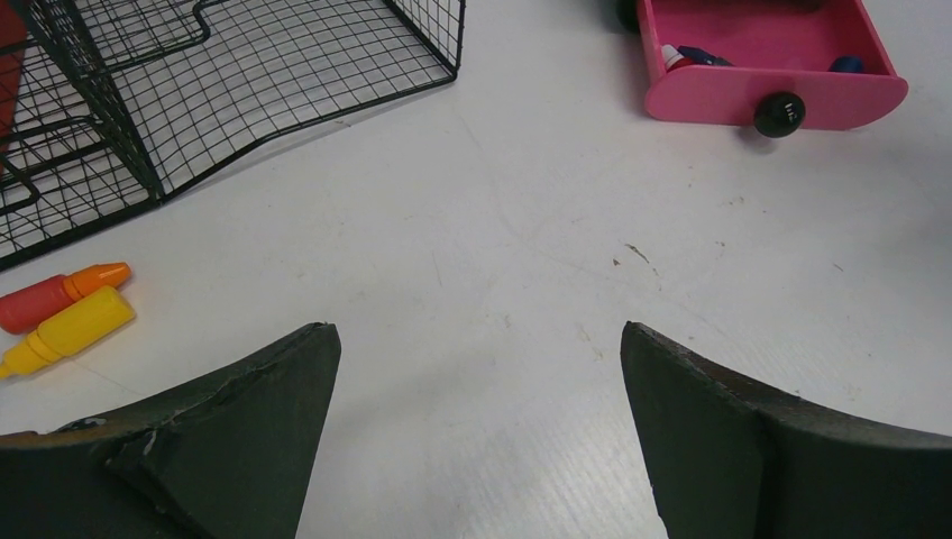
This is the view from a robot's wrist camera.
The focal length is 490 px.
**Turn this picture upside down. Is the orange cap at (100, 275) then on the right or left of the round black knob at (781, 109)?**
right

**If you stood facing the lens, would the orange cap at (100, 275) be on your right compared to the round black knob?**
yes

